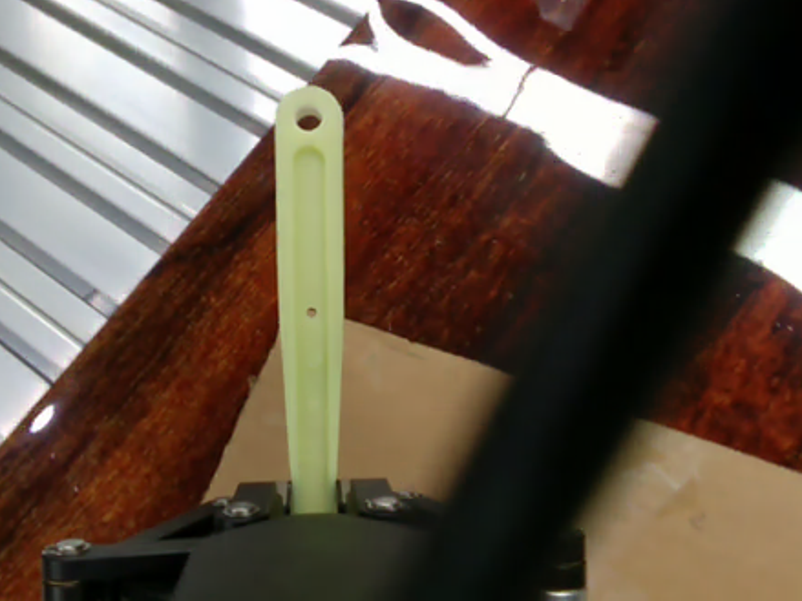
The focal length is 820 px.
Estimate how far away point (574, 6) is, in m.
0.42
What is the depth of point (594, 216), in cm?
37.2
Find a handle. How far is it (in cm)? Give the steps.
Position in the image: (311, 291)
Edge pixels: (278, 300), (344, 300)
Size in pixels = 344 - 278 = 66 px
Actual size ≈ 1.3 cm
Depth = focal length * actual size / size in pixels = 820 * 1.3 / 66 = 16.2 cm
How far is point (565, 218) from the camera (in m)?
0.37
